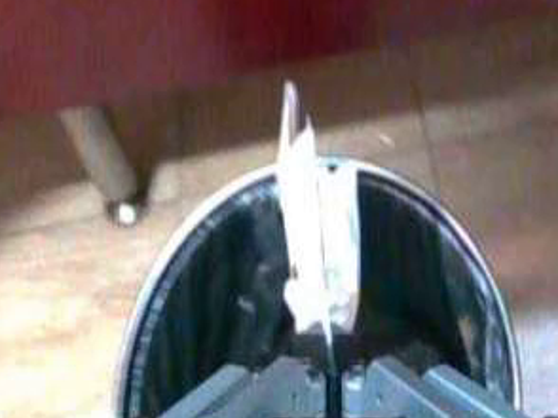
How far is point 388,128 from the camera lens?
2.449 ft

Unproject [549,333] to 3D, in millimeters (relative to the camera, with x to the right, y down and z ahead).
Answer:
(272, 93, 619)

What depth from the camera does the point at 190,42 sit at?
52.4 centimetres

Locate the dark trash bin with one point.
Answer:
(158,291)

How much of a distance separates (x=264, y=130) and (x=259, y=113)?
0.85 inches

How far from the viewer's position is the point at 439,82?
30.06 inches

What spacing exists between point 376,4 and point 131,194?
0.358m

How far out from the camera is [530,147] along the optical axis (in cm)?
70.9

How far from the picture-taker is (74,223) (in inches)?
29.65

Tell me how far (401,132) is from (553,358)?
0.256 m

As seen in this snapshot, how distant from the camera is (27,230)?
757 mm

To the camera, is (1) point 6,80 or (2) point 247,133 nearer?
(1) point 6,80

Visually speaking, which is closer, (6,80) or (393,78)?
(6,80)

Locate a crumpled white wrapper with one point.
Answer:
(317,230)

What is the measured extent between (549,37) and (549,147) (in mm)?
132

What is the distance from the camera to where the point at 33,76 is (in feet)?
1.733

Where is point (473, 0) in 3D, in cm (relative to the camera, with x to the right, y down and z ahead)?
(17.1, -13.7, 52.9)

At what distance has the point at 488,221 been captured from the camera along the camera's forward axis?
0.680 meters
